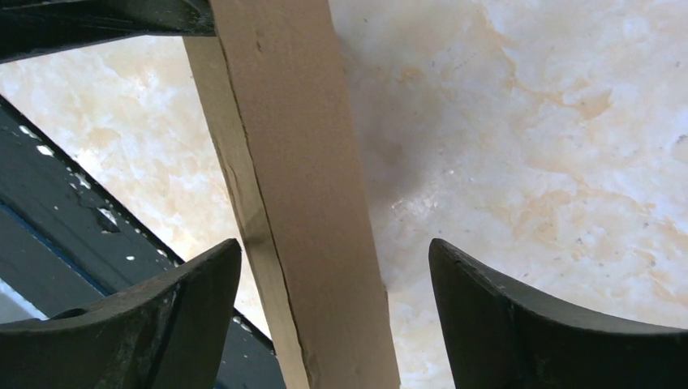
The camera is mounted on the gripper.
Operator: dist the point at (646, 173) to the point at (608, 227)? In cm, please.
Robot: 4.0 cm
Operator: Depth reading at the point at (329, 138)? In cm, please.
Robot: 12.6 cm
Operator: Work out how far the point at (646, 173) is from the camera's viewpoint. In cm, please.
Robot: 21.9 cm
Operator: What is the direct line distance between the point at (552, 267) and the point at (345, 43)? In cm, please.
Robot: 20.4 cm
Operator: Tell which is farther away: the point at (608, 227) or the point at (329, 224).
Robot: The point at (608, 227)
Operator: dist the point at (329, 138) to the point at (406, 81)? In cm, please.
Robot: 11.2 cm
